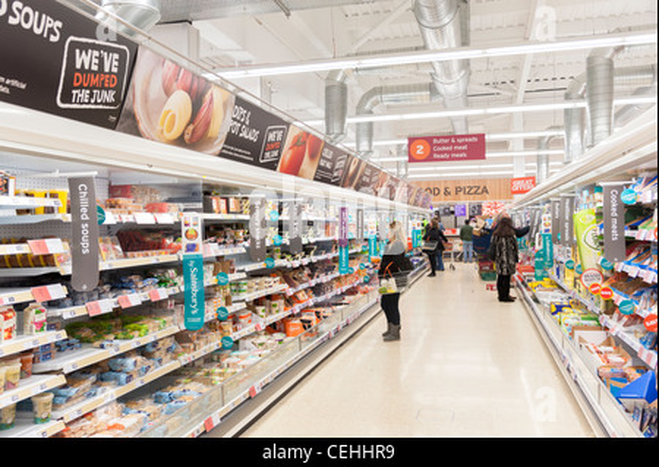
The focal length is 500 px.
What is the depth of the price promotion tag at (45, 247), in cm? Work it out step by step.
Opposite edges: (29, 248), (63, 245)
True size ≈ 17.1 cm
Size in pixels = √((63 - 29)² + (248 - 245)²) = 34 px
Depth = focal length × true size / size in pixels = 500 × 17.1 / 34 = 251.5 cm
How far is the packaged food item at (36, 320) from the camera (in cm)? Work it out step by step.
Opposite edges: (34, 303), (34, 334)
True size ≈ 15.8 cm
Size in pixels = 334 - 303 = 31 px
Depth = focal length × true size / size in pixels = 500 × 15.8 / 31 = 254.8 cm
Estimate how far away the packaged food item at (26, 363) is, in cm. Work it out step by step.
Opposite edges: (26, 352), (27, 377)
True size ≈ 12.7 cm
Size in pixels = √((27 - 26)² + (377 - 352)²) = 25 px
Depth = focal length × true size / size in pixels = 500 × 12.7 / 25 = 254.0 cm
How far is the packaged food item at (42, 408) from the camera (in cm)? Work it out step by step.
Opposite edges: (42, 393), (42, 423)
True size ≈ 15.1 cm
Size in pixels = 423 - 393 = 30 px
Depth = focal length × true size / size in pixels = 500 × 15.1 / 30 = 251.7 cm
